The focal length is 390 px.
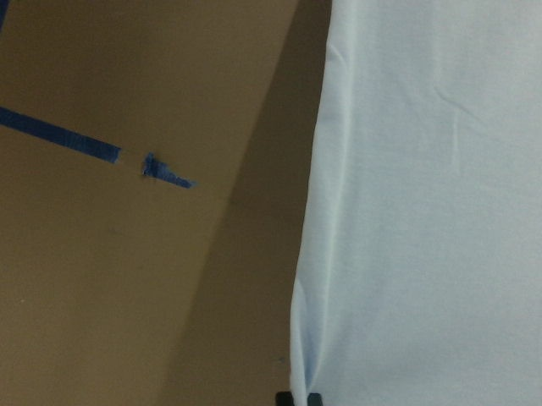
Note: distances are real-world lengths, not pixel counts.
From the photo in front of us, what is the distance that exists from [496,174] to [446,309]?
86 mm

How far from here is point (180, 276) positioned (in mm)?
240

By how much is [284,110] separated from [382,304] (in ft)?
0.426

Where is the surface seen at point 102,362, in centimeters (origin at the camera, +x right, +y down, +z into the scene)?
(-10.5, 9.8, 24.5)

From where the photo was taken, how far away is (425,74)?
0.753 ft

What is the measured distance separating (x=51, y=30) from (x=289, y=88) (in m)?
0.143

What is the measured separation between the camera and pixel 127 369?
0.803 feet

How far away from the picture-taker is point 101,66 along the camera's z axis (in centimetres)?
23.0

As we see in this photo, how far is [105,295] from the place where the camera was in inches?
9.50

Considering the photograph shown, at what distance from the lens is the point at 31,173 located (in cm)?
23.5

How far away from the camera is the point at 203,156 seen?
23.4 cm

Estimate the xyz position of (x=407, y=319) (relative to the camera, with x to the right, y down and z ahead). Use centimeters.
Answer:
(8.2, 6.9, 23.7)

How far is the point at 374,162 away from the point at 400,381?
0.435 ft

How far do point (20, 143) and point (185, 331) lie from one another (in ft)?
0.493

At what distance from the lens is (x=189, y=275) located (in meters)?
0.240

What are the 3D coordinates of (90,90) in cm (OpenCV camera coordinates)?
(-10.7, -6.8, 23.2)

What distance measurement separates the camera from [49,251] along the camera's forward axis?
239 millimetres

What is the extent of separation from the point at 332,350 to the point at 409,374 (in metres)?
0.052
